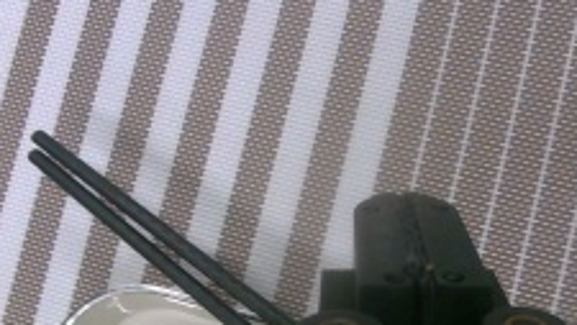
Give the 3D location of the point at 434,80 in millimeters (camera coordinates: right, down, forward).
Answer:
(47, -27, 179)

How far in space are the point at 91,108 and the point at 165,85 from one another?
0.03 metres

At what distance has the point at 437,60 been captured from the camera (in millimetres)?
179

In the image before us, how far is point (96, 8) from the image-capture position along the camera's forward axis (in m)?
0.21

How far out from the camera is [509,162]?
170 millimetres

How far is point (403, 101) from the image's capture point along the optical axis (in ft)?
0.59

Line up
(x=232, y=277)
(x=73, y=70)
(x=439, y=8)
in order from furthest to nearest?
(x=73, y=70)
(x=439, y=8)
(x=232, y=277)

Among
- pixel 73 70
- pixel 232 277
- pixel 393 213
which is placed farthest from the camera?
pixel 73 70

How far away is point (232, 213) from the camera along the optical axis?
18.7cm

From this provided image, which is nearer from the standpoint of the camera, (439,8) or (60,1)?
(439,8)

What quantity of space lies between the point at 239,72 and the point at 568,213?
0.381ft

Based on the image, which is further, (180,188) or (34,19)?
(34,19)

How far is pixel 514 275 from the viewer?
0.541 feet

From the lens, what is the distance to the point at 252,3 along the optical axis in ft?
0.64

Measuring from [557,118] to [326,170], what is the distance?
7.5 centimetres

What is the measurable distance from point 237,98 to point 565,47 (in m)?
0.11

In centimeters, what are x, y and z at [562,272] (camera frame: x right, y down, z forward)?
(8.5, 3.4, 16.2)

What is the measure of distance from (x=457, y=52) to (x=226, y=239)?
0.318ft

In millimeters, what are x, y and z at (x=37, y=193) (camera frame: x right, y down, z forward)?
(-86, 11, 203)

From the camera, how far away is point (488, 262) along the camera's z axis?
0.17 metres

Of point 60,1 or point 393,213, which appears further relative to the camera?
point 60,1

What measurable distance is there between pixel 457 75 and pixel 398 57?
0.02 metres

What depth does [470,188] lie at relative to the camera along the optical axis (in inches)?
6.75
